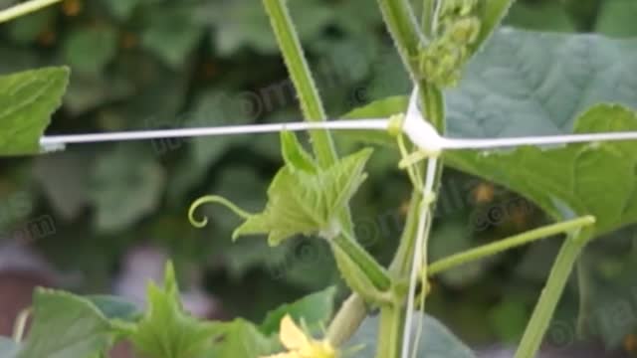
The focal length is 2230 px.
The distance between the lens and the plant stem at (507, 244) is 862 mm.
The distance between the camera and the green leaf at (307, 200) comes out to 823 mm.
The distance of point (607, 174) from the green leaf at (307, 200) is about 166 mm.
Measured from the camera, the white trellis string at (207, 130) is 888 mm away.
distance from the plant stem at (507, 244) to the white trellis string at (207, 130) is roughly 128 mm
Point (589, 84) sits 1066 mm from the camera.
